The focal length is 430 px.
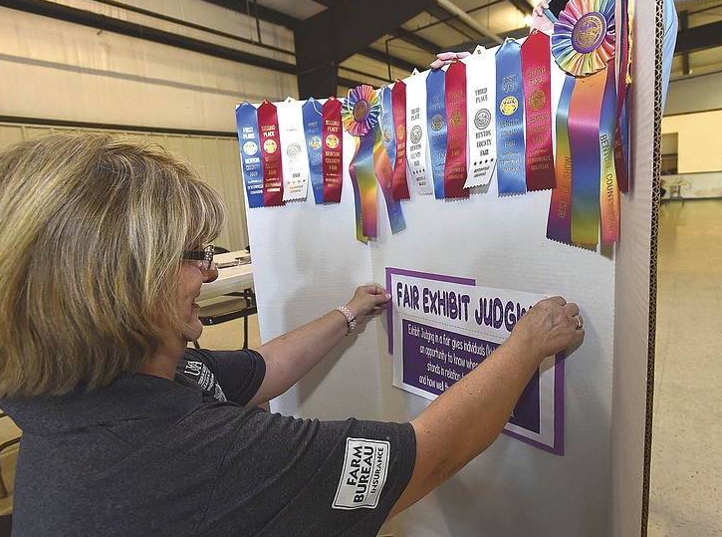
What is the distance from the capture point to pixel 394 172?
103cm

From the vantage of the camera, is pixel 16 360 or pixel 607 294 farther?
pixel 607 294

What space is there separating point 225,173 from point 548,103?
600cm

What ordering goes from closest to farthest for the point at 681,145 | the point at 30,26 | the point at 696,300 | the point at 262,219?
the point at 262,219, the point at 696,300, the point at 30,26, the point at 681,145

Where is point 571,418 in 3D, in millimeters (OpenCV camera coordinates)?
(420, 299, 852)

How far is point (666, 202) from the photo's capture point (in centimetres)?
1142

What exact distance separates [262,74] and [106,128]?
8.19 feet

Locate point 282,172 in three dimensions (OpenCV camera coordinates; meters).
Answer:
(-0.21, -0.26, 1.17)

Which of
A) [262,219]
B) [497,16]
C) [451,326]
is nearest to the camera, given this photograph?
[451,326]

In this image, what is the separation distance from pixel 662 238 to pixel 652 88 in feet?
22.8

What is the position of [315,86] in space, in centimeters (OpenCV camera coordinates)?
(-69, -278, 654)

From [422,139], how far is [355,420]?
629 mm

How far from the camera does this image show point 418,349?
1.12 m

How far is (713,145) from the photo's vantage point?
10854mm

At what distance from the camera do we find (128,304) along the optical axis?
0.52 metres

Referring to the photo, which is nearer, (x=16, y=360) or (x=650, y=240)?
(x=650, y=240)

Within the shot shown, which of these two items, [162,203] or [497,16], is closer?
[162,203]

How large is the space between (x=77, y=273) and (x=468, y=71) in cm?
75

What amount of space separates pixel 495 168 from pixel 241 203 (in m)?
6.29

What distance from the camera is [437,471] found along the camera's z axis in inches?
24.6

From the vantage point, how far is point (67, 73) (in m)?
4.54

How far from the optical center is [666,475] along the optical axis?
162 cm

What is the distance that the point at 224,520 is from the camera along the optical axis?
487mm
